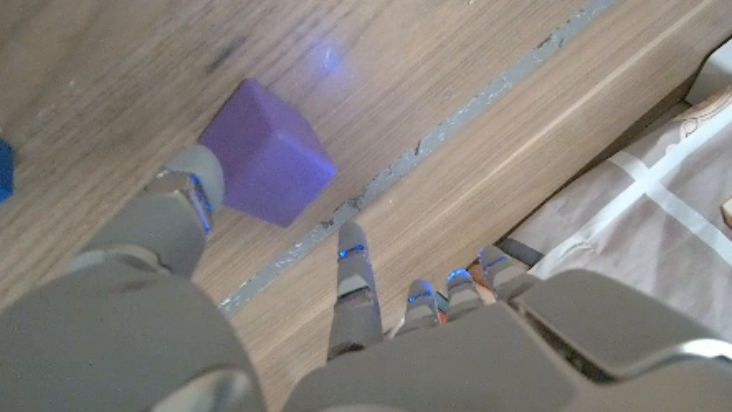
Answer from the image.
The purple block at (265,154) appears at a camera distance of 16 cm.
The distance separating the purple block at (265,154) and pixel (494,171) is roughly 25 cm.
Along the camera's viewing axis, pixel (529,116) is 31 cm out.
The camera sees pixel (273,124) at a depth of 16 cm.
